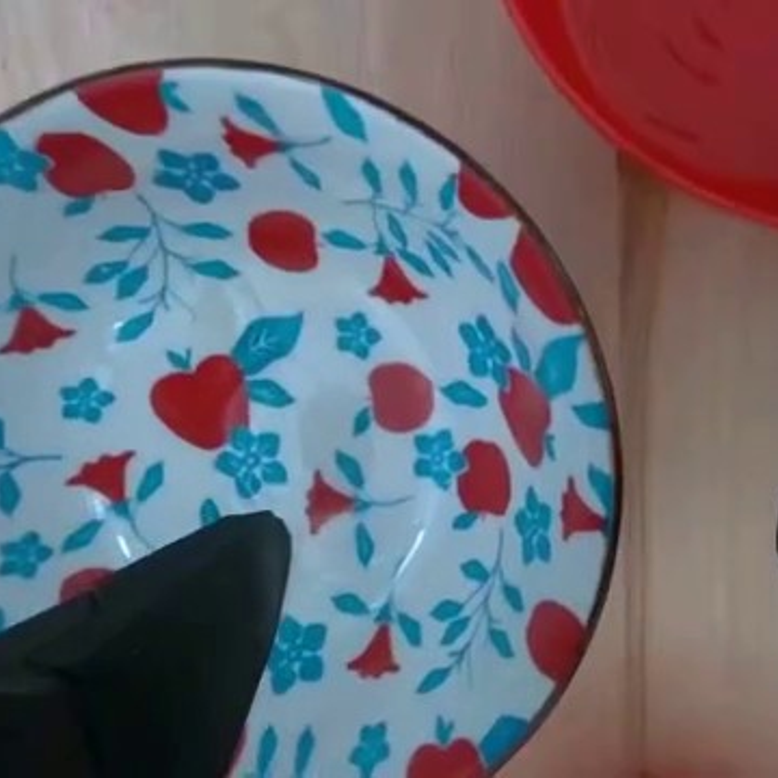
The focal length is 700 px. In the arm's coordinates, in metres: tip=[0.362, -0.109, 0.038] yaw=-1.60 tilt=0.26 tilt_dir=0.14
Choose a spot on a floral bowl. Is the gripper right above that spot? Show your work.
Floral bowl: pixel (210, 422)
Going straight down, the gripper lands at: (527, 512)
Offset right in the image ≈ -0.064 m
Offset up in the image ≈ 0.010 m
Image right, in the arm's axes = (cos(yaw), sin(yaw)) = (cos(-1.60), sin(-1.60)) = (-0.029, -1.000)
Image up, in the arm's axes = (-sin(yaw), cos(yaw)) = (1.000, -0.029)
Move = offset right × image right + offset up × image up = -0.064 × (-0.029, -1.000) + 0.010 × (1.000, -0.029) = (0.012, 0.064) m
New position = tip + move = (0.362, -0.109) + (0.012, 0.064) = (0.374, -0.045) m
Distance to move = √(0.012² + 0.064²) = 0.065 m
Lined up (within 0.02 m)? 0.065 ≥ 0.02, so no
